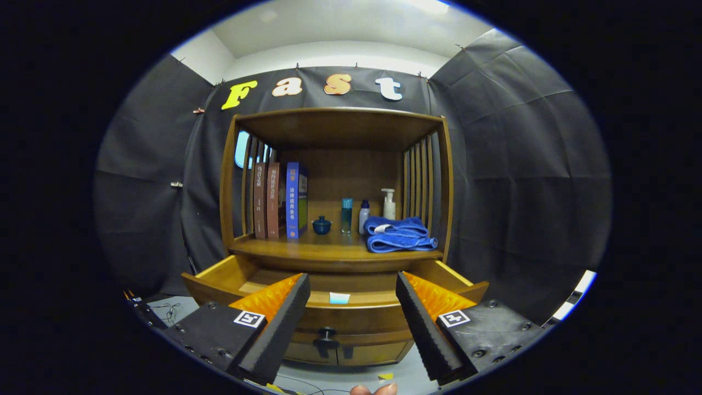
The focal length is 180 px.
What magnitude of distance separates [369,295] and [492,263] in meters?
0.702

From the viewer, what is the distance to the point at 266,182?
1.698 ft

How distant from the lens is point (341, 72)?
1.064 m

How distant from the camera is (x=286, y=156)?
695 millimetres

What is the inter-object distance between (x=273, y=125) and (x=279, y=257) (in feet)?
1.273

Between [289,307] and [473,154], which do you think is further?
[473,154]

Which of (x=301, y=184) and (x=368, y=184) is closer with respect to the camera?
(x=301, y=184)

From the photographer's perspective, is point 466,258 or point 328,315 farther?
point 466,258

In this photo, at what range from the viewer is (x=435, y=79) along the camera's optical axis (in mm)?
1030

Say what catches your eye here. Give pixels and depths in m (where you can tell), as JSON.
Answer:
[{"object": "small label", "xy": [339, 297]}, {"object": "dark knob", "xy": [327, 333], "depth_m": 0.208}, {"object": "pump bottle", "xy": [389, 203], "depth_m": 0.637}, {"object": "white-and-blue bottle", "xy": [364, 216]}, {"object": "small blue lidded cup", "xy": [322, 224], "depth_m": 0.595}, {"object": "countertop", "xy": [329, 248], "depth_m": 0.448}]

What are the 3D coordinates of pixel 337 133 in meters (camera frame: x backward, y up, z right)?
(-0.504, 0.250, -0.053)

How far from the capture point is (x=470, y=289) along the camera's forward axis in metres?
0.212

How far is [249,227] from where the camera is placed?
496 mm

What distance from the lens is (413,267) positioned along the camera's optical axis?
0.469 metres

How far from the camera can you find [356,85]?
1.066 metres

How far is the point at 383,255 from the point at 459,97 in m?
1.222

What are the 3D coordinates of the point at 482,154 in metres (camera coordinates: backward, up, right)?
(-0.735, 0.300, 0.673)

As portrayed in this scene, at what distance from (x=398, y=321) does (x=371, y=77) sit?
5.345ft
